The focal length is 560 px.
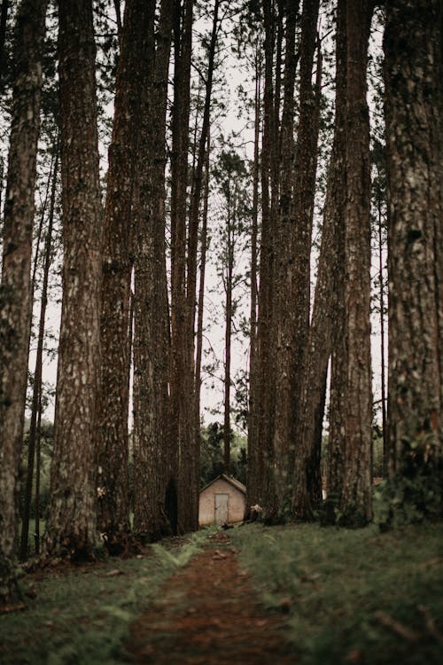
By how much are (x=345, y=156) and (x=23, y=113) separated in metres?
4.95

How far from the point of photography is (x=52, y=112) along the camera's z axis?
57.0 ft

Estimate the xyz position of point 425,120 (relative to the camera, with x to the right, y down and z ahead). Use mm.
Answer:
(1946, -2022, 5348)

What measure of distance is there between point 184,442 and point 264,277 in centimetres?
539

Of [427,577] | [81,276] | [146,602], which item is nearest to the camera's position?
[427,577]

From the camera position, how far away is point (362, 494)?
7.18 m

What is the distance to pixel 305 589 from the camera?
3633 millimetres

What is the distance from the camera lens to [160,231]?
12914 millimetres

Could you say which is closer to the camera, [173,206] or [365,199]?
[365,199]

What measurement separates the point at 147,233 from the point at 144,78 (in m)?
2.82

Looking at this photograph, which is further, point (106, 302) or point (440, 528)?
point (106, 302)

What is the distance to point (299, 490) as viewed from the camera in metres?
9.68

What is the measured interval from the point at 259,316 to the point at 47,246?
9057 millimetres

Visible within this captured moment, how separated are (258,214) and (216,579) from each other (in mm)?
21182

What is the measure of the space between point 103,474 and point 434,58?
649 centimetres

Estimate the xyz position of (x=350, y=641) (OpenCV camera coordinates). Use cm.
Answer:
(55, 132, 241)

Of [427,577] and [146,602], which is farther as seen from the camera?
[146,602]

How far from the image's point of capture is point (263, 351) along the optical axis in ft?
52.3

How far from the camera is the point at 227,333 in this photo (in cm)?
2731

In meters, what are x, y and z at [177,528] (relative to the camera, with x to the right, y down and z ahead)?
(-1.05, 4.70, 13.45)

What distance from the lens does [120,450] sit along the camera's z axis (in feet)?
26.6

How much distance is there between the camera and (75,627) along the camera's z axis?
3.66 meters

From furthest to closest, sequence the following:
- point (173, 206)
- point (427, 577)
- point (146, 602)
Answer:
point (173, 206) → point (146, 602) → point (427, 577)
